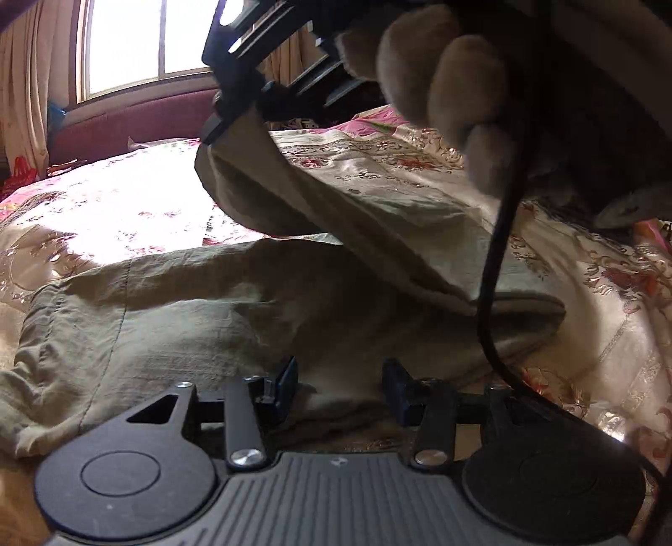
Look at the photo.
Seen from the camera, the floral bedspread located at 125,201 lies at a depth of 45 cm.
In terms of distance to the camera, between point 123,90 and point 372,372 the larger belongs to point 123,90.
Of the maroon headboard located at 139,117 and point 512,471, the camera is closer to point 512,471.
